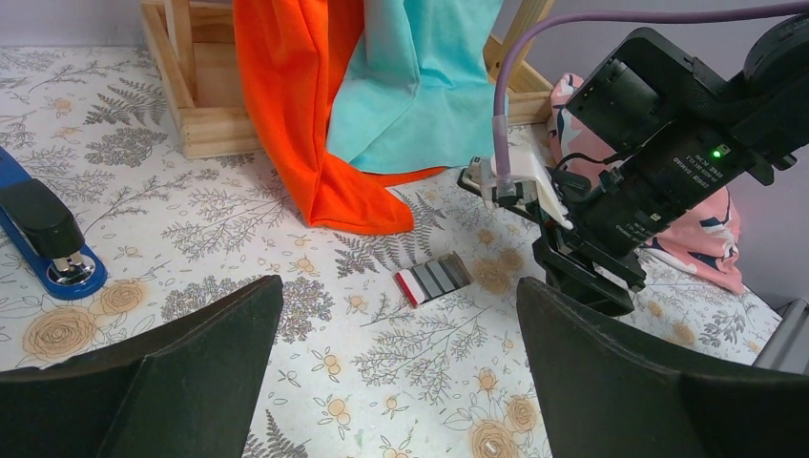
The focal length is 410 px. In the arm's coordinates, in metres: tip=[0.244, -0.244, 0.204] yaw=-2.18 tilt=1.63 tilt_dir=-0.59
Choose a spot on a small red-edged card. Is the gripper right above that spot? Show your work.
Small red-edged card: pixel (434, 280)
Spot straight below the gripper: (321, 443)
Offset right in the picture ≈ 0.088 m
Offset up in the picture ≈ 0.155 m
Picture right, in the arm's axes = (cos(yaw), sin(yaw)) = (cos(-2.18), sin(-2.18)) = (-0.572, -0.820)
Picture up, in the arm's axes = (-sin(yaw), cos(yaw)) = (0.820, -0.572)
Move = offset right · picture right + offset up · picture up = 0.088 · (-0.572, -0.820) + 0.155 · (0.820, -0.572) = (0.077, -0.161) m
Goal = tip + move = (0.244, -0.244) + (0.077, -0.161) = (0.321, -0.405) m
Distance to move = √(0.077² + (-0.161)²) = 0.178 m
Lined up (within 0.02 m)? 0.178 ≥ 0.02, so no
